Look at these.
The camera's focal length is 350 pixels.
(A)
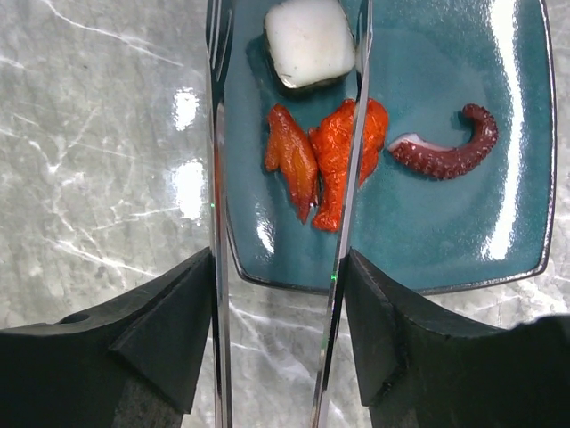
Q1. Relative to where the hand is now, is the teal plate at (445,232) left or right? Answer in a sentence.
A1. Measured against the claw, the teal plate at (445,232) lies right.

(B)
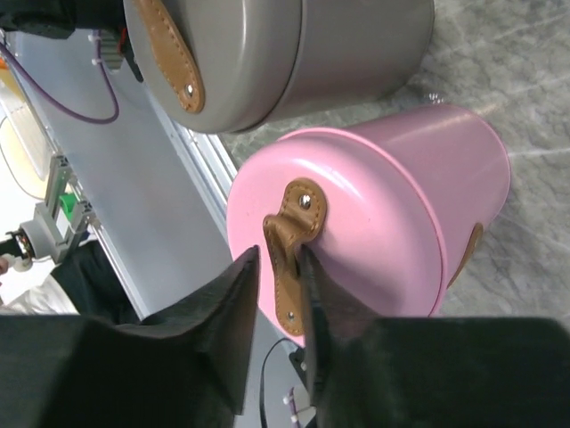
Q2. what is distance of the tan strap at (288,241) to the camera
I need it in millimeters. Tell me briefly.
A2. The depth of the tan strap at (288,241) is 133 mm.

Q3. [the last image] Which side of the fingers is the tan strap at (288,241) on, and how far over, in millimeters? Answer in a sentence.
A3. Lining my fingers up with the tan strap at (288,241) takes a sideways move of 4 mm to the right.

